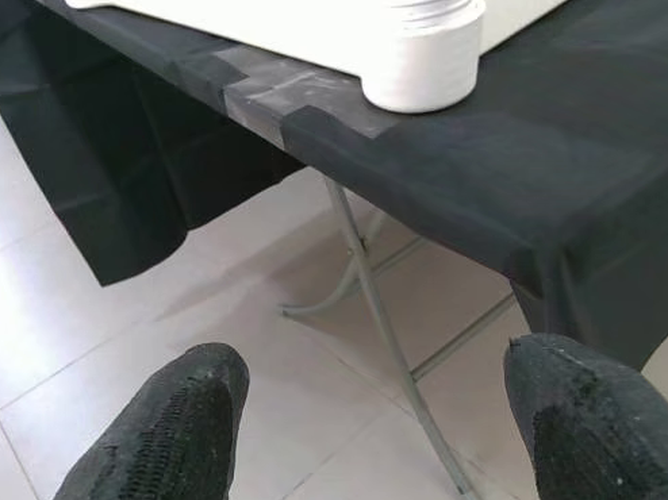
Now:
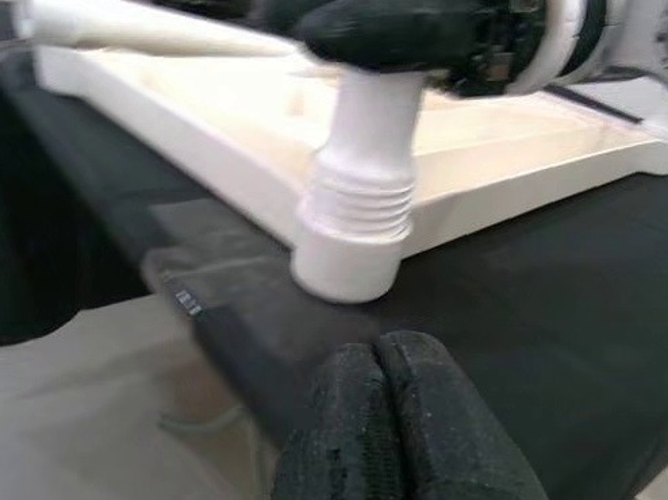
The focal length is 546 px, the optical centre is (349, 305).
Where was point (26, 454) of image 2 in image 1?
hidden
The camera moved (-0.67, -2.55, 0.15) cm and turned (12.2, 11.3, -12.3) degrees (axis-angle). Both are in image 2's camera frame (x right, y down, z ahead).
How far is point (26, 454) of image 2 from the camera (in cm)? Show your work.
In image 1: hidden, so can't triangulate
Estimated depth ~ 88.7 cm
